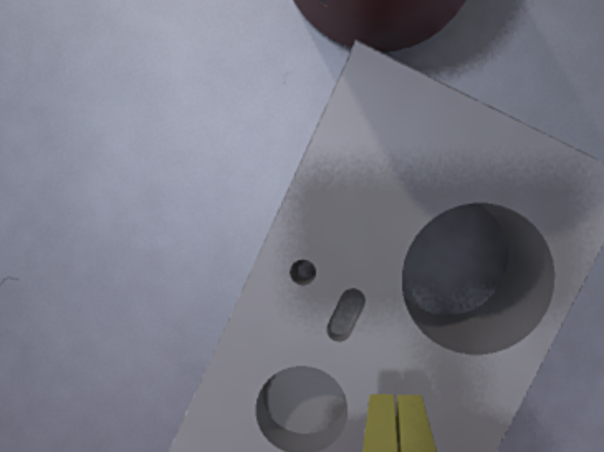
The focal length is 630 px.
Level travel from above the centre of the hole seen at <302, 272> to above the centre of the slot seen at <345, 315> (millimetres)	17
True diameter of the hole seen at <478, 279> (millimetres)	42
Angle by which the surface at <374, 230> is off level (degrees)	0
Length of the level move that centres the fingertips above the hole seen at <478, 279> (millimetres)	39
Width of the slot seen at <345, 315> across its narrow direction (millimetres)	7
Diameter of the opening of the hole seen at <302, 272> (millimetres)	7
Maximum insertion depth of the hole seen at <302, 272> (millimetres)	13
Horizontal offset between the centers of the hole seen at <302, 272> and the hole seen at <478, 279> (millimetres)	48
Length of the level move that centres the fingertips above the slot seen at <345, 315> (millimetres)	23
